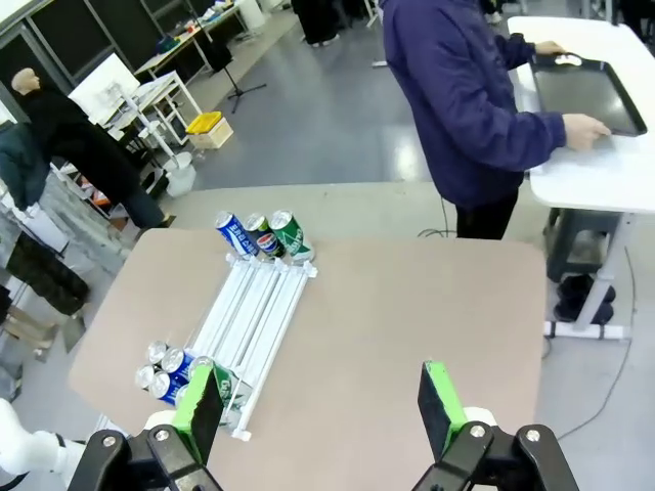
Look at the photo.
The distance from the camera to pixel (x=562, y=217) is 1.26m.
The depth of pixel (x=81, y=217) is 2.02m.
Of pixel (x=116, y=306) and pixel (x=105, y=117), the camera is closer to pixel (x=116, y=306).
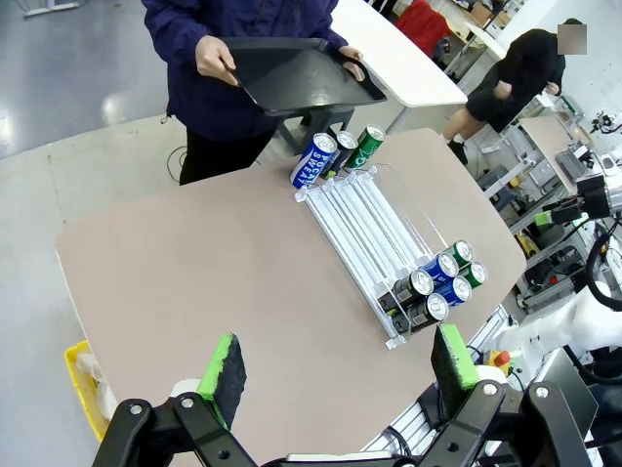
The distance from the camera to pixel (x=356, y=266) is 0.73m.
The depth of pixel (x=438, y=155) is 1.11m.
Of pixel (x=395, y=102) and pixel (x=235, y=69), the camera is closer to pixel (x=235, y=69).
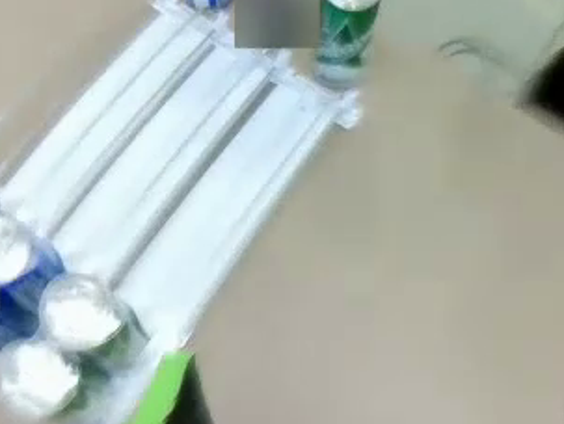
The distance from the camera to pixel (x=306, y=170) is 0.61m.
The depth of pixel (x=278, y=179) is 0.60m.
Of pixel (x=15, y=240) and pixel (x=32, y=99), the camera is closer to pixel (x=15, y=240).
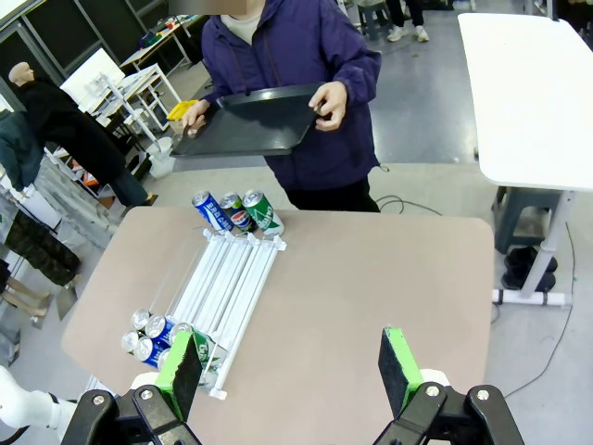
The distance from the camera to pixel (x=64, y=408) is 0.72m.
The depth of pixel (x=78, y=118) is 1.90m.
Of pixel (x=47, y=216) and pixel (x=68, y=357), the camera is closer to pixel (x=68, y=357).
